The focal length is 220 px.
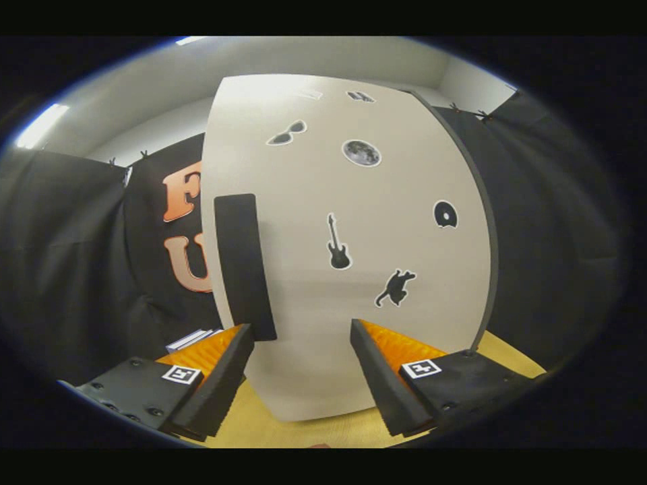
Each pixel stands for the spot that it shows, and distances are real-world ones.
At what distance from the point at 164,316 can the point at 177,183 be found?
2.718 ft

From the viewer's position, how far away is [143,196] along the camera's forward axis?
0.949 m

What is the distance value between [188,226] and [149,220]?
0.312 meters

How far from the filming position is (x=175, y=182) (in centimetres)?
93.2

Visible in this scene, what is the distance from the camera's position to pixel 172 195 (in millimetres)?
927

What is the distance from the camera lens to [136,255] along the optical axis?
901 mm

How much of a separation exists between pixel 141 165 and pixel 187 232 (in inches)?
29.61

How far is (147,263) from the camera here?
909mm

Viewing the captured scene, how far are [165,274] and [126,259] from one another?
312mm

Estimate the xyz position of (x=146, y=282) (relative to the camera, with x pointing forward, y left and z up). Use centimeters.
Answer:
(89.6, 95.0, -24.2)

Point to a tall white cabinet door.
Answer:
(347, 269)

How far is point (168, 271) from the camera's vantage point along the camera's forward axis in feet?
2.960

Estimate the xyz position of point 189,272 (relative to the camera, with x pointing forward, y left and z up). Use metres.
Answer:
(0.889, 0.622, -0.158)

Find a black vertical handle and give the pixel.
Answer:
[244, 266]

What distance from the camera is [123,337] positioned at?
72.1 cm

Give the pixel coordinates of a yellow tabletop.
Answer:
[293,431]

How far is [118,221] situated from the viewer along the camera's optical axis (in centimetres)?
87.6
